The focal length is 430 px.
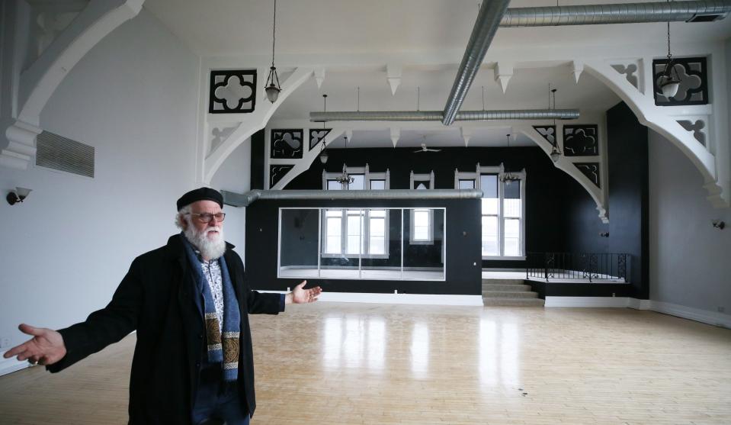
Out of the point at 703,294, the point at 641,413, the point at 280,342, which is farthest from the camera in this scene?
the point at 703,294

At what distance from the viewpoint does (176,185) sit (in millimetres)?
7516

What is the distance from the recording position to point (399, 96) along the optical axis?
10312mm

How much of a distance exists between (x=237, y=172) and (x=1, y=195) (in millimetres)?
6472

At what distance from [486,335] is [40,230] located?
6.27 m

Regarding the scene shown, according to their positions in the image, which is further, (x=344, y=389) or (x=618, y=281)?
(x=618, y=281)

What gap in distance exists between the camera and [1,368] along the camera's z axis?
4.49 meters

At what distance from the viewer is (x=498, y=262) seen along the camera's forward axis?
15.0 m

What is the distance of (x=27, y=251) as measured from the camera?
472 cm

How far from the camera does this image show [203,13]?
6664 millimetres

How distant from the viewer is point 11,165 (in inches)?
171

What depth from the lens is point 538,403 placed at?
12.9 ft

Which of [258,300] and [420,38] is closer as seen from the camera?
[258,300]

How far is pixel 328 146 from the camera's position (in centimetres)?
1535

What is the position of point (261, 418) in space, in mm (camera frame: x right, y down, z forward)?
(-839, 1666, 3496)

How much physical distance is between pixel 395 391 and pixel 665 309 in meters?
7.96

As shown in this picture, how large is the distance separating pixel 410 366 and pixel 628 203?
7.99 m

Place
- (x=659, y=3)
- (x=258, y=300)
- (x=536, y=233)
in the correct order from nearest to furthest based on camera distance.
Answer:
(x=258, y=300)
(x=659, y=3)
(x=536, y=233)

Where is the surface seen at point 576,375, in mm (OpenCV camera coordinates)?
(2372, 1824, 4852)

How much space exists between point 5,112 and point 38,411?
9.22 feet

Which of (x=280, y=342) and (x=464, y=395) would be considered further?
(x=280, y=342)

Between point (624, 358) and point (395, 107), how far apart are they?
302 inches

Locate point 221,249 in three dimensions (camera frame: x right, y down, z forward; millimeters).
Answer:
(-627, 163, 1881)
